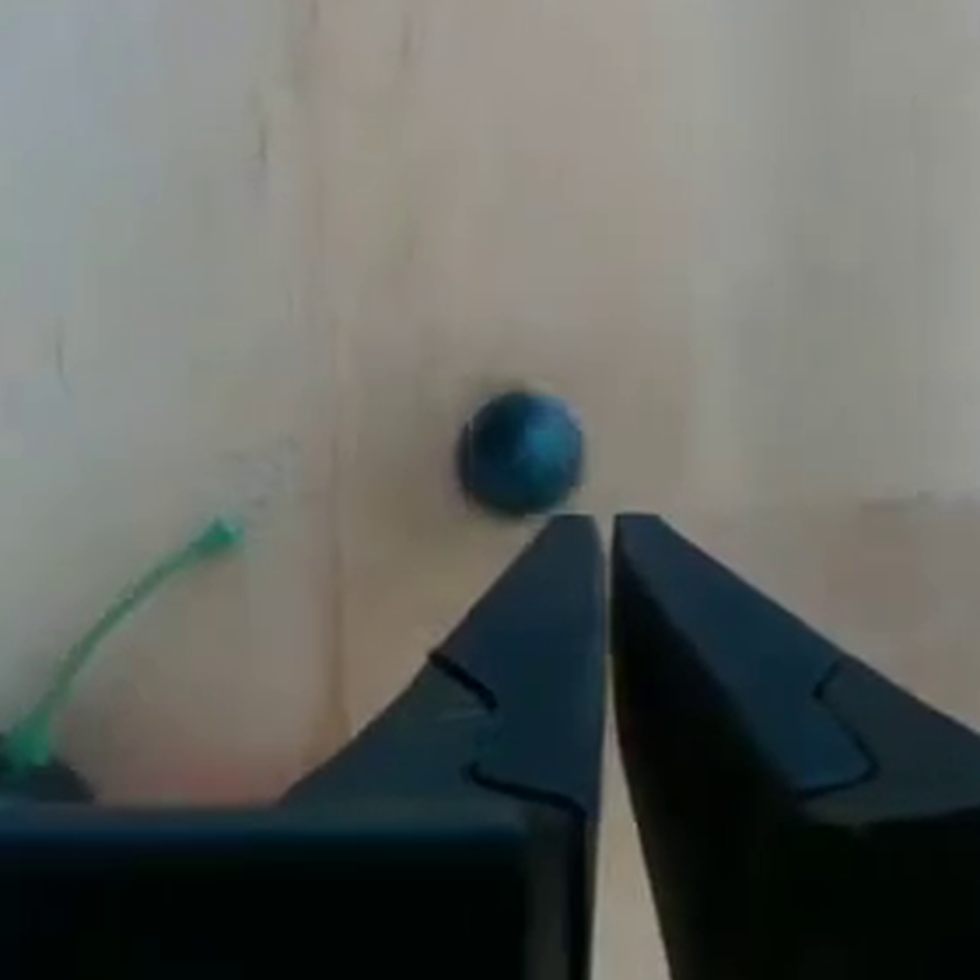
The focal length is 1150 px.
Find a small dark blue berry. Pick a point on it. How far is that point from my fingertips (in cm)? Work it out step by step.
Where the fingertips would meet: pixel (626, 584), depth: about 10.9 cm
Small dark blue berry: pixel (519, 453), depth: about 13.6 cm
Ahead = object depth - fingertip depth = 13.6 - 10.9 = 2.7 cm
Right of the fingertips: about -1.0 cm
Down from the fingertips: about -1.1 cm
Straight-line distance = sqrt(ahead^2 + right^2 + down^2) = sqrt(2.7^2 + (-1.0)^2 + (-1.1)^2) = 3.1 cm
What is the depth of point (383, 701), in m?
0.137
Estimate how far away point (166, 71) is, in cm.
14.0
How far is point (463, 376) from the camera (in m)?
0.139
